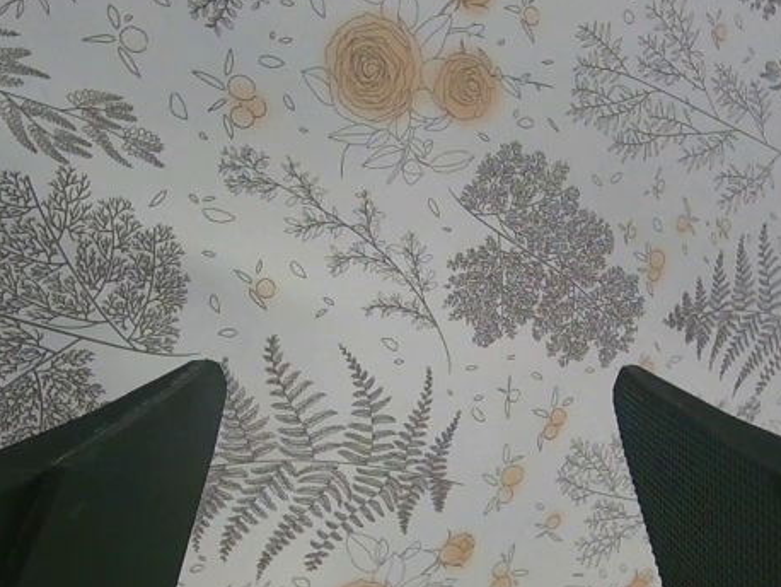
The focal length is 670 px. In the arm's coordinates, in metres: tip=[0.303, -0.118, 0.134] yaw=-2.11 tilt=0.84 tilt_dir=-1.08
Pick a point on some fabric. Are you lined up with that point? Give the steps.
Fabric: pixel (427, 156)
Where the gripper would land, going straight down: (260, 296)
Gap right in the picture: about 0.069 m
Gap up in the picture: about 0.053 m
Picture right, in the arm's axes = (cos(yaw), sin(yaw)) = (cos(-2.11), sin(-2.11)) = (-0.513, -0.858)
Picture up, in the arm's axes = (-sin(yaw), cos(yaw)) = (0.858, -0.513)
Move = gap right * picture right + gap up * picture up = 0.069 * (-0.513, -0.858) + 0.053 * (0.858, -0.513) = (0.010, -0.086) m
New position = tip + move = (0.303, -0.118) + (0.010, -0.086) = (0.313, -0.204) m
Length of the move = sqrt(0.010^2 + (-0.086)^2) = 0.087 m
Lined up (within 0.02 m)? 0.087 >= 0.02, so no
